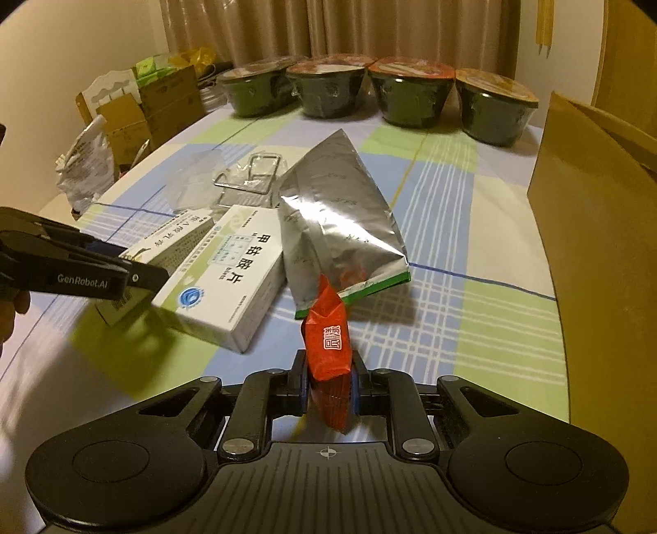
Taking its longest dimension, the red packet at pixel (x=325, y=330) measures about 6.7 centimeters.
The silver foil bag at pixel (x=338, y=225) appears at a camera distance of 19.1 centimeters.
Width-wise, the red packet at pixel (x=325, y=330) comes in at 1.8 centimeters.
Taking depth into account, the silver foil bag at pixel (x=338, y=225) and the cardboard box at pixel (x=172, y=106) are 119.8 centimeters apart.
